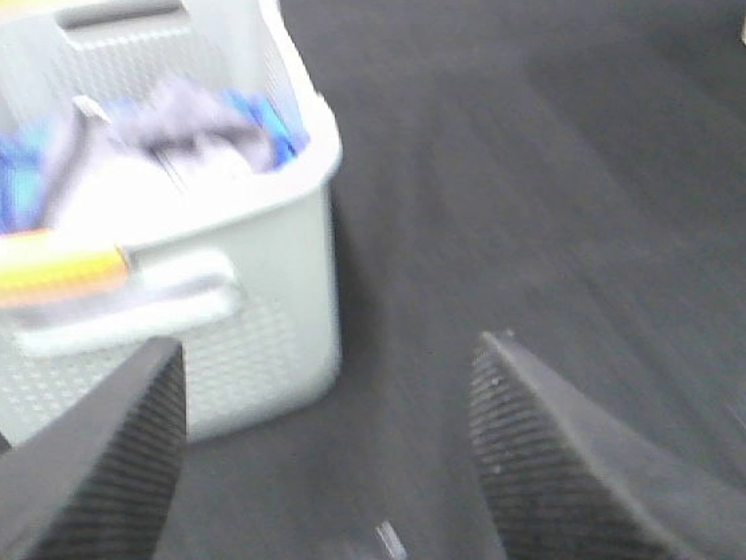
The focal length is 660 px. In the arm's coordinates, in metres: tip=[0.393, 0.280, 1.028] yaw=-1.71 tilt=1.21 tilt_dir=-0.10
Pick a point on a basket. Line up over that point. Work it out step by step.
Basket: at (260, 306)
Where the gripper would land: below the image
Offset right in the image ≈ -0.048 m
Offset up in the image ≈ 0.173 m
Image right, in the arm's axes = (cos(yaw), sin(yaw)) = (cos(-1.71), sin(-1.71)) = (-0.139, -0.990)
Image up, in the arm's axes = (-sin(yaw), cos(yaw)) = (0.990, -0.139)
Move = offset right · image right + offset up · image up = -0.048 · (-0.139, -0.990) + 0.173 · (0.990, -0.139) = (0.178, 0.023) m
New position = tip + move = (0.393, 0.280) + (0.178, 0.023) = (0.571, 0.303) m
Length of the move = √(0.178² + 0.023²) = 0.179 m
Lined up already (within 0.02 m)? 0.179 ≥ 0.02, so no
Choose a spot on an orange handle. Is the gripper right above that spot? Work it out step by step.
Orange handle: at (14, 267)
Where the gripper would land: below the image
Offset right in the image ≈ -0.148 m
Offset up in the image ≈ 0.140 m
Image right, in the arm's axes = (cos(yaw), sin(yaw)) = (cos(-1.71), sin(-1.71)) = (-0.139, -0.990)
Image up, in the arm's axes = (-sin(yaw), cos(yaw)) = (0.990, -0.139)
Move = offset right · image right + offset up · image up = -0.148 · (-0.139, -0.990) + 0.140 · (0.990, -0.139) = (0.159, 0.127) m
New position = tip + move = (0.393, 0.280) + (0.159, 0.127) = (0.552, 0.407) m
Length of the move = √(0.159² + 0.127²) = 0.203 m
Lined up (within 0.02 m)? 0.203 ≥ 0.02, so no
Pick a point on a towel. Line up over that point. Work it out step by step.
Towel: at (176, 118)
Where the gripper would land: below the image
Offset right in the image ≈ -0.130 m
Offset up in the image ≈ 0.374 m
Image right, in the arm's axes = (cos(yaw), sin(yaw)) = (cos(-1.71), sin(-1.71)) = (-0.139, -0.990)
Image up, in the arm's axes = (-sin(yaw), cos(yaw)) = (0.990, -0.139)
Move = offset right · image right + offset up · image up = -0.130 · (-0.139, -0.990) + 0.374 · (0.990, -0.139) = (0.388, 0.077) m
New position = tip + move = (0.393, 0.280) + (0.388, 0.077) = (0.781, 0.357) m
Length of the move = √(0.388² + 0.077²) = 0.396 m
Lined up already (within 0.02 m)? 0.396 ≥ 0.02, so no
